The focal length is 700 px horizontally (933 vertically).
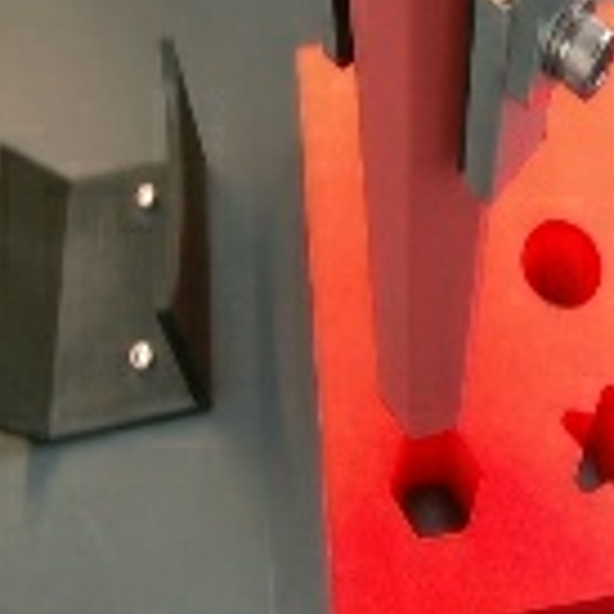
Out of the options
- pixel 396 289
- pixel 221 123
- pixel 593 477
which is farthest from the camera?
pixel 221 123

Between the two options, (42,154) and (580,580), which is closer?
(580,580)

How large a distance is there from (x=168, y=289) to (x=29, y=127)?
19.2 cm

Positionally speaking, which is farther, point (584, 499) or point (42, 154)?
point (42, 154)

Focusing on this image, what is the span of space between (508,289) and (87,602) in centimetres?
21.0

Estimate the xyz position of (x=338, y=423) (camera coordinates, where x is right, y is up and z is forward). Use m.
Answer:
(0.013, -0.035, 0.286)

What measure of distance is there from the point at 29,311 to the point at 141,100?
4.95 inches

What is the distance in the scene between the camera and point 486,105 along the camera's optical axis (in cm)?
11.8

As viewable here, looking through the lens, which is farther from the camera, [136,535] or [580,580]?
[136,535]

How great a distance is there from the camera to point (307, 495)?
0.33 metres

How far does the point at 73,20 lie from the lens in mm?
471

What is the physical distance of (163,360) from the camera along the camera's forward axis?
0.36m

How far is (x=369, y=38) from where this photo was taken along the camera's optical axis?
0.418ft

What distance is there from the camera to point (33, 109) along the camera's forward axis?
44.3 cm

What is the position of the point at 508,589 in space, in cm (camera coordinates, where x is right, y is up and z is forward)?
(7.4, -7.7, 25.3)

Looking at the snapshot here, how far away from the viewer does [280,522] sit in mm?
325

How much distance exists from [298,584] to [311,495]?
3.0 cm

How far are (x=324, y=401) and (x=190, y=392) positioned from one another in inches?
2.93

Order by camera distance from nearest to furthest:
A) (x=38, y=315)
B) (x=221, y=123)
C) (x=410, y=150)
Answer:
(x=410, y=150)
(x=38, y=315)
(x=221, y=123)

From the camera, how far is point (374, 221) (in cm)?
16.8

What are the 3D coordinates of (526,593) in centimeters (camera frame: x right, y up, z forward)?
(8.0, -7.8, 25.2)

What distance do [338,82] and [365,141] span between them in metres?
0.22

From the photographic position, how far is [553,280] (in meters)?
0.33
